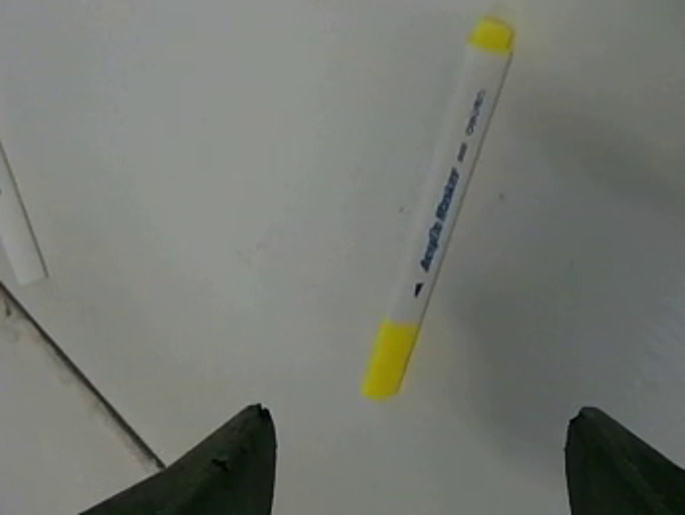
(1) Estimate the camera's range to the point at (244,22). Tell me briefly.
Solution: About 26.2 centimetres from the camera.
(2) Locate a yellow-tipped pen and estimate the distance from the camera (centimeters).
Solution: (440,210), 23.0 centimetres
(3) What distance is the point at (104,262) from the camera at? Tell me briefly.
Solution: The point at (104,262) sits about 33.7 centimetres away.
